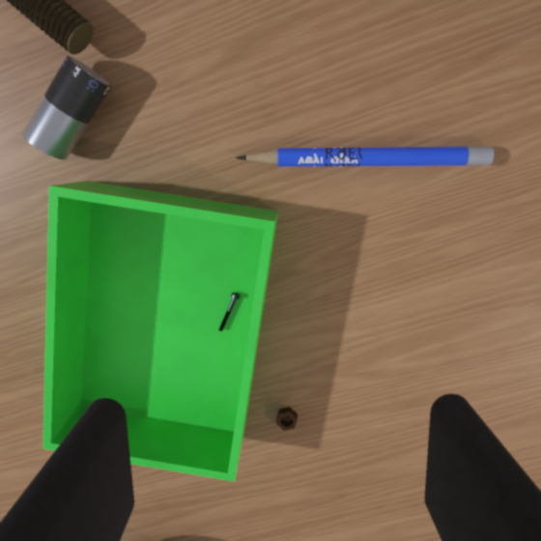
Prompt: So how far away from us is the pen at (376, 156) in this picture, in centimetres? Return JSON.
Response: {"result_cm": 25.4}

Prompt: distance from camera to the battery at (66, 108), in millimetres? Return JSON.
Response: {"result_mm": 244}

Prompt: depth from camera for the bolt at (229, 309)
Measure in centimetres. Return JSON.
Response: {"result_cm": 28.6}

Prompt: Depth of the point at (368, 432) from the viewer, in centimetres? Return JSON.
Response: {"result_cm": 31.0}

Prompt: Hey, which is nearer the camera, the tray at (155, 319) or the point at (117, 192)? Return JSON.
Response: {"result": "point at (117, 192)"}

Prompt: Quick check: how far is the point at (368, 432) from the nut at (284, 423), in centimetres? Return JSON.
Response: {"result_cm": 5.8}

